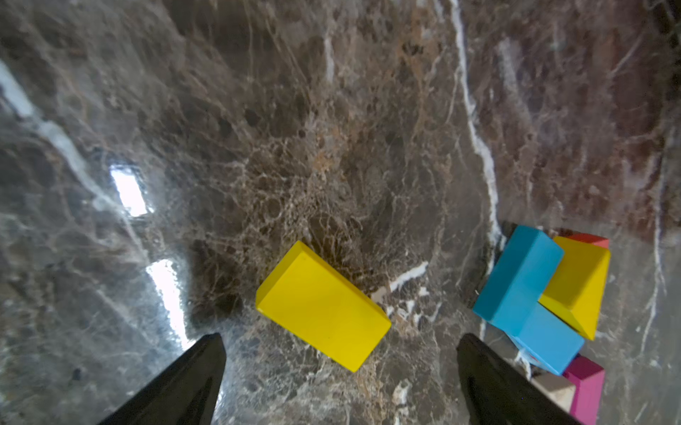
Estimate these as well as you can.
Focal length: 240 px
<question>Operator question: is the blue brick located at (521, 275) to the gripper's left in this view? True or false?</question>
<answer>false</answer>
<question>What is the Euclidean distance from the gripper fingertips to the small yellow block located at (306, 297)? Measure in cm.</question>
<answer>2.2 centimeters</answer>
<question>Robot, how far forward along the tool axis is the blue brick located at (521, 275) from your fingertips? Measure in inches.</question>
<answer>1.9 inches</answer>
